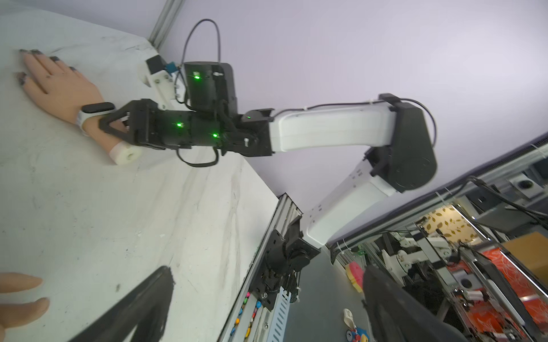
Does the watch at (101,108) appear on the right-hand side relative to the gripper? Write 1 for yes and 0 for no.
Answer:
0
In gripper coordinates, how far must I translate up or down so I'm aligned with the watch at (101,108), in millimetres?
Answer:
25 mm up
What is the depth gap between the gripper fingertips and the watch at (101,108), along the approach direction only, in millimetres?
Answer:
approx. 277 mm
